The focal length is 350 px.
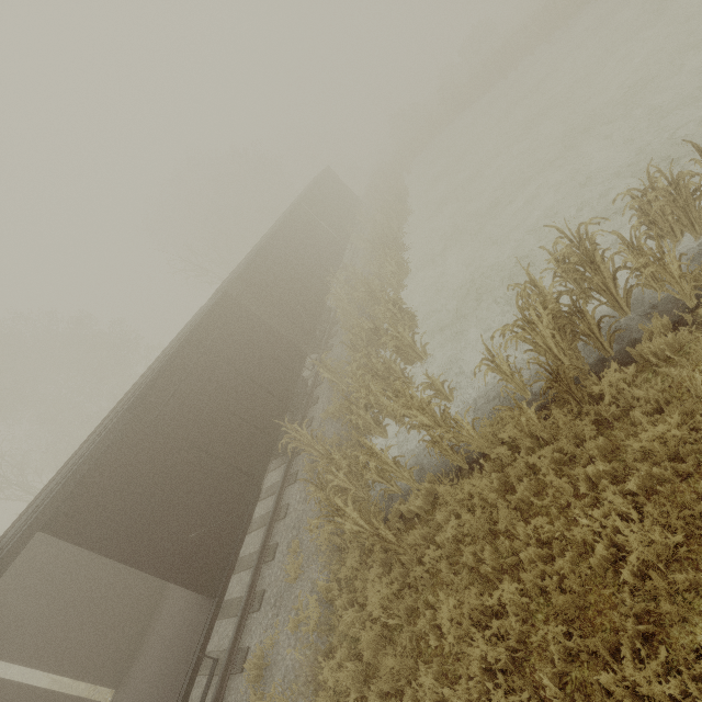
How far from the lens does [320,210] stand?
21.2 meters

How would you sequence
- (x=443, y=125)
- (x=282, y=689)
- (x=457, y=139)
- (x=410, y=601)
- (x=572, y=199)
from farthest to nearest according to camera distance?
(x=443, y=125)
(x=457, y=139)
(x=572, y=199)
(x=282, y=689)
(x=410, y=601)

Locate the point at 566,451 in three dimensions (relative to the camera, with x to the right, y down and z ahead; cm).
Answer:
(322, 150, 524)

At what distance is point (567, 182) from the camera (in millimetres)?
11320

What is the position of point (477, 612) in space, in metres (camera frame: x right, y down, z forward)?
(1.70, 3.52, 4.72)

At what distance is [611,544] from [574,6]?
29.5 m

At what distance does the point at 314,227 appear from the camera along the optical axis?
1925cm

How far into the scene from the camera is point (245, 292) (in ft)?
42.5

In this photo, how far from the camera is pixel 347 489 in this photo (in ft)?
27.0

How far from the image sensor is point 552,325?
595cm

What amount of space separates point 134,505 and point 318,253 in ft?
45.8

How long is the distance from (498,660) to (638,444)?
130 inches

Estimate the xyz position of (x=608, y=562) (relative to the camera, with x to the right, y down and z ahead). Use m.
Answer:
(3.15, 2.59, 4.30)

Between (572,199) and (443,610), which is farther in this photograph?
(572,199)

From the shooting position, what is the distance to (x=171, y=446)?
26.0 ft

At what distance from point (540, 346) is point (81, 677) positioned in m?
11.6

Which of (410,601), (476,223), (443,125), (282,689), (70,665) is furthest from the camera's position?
(443,125)

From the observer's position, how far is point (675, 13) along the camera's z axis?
503 inches

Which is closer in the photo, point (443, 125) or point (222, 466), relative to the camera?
point (222, 466)

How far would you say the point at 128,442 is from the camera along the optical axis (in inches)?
291
